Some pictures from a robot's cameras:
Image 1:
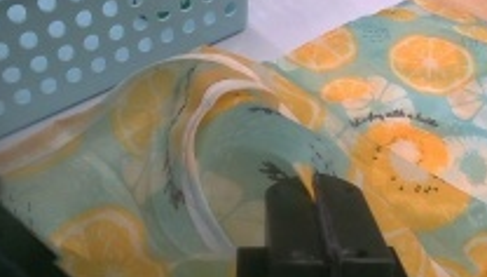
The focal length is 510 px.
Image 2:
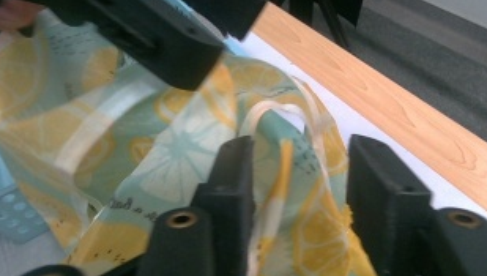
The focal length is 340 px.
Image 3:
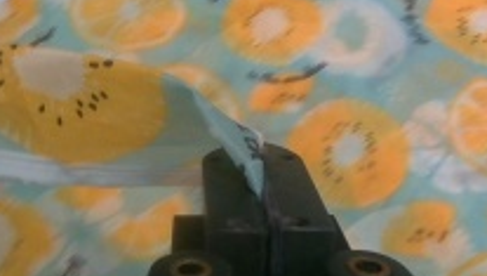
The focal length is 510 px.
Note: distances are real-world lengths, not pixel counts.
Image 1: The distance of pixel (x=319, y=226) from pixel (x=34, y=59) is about 223 mm.
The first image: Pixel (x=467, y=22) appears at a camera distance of 346 mm.
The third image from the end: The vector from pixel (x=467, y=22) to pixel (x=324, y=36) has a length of 103 mm.
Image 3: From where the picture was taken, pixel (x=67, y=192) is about 188 mm away.
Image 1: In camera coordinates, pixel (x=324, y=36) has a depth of 327 mm.
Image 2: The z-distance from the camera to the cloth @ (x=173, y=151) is 112 mm.
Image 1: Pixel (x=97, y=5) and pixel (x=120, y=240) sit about 125 mm from each other.
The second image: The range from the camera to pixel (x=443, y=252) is 60 mm.
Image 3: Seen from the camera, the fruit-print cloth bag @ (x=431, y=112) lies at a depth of 215 mm.
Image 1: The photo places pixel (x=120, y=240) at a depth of 216 mm.
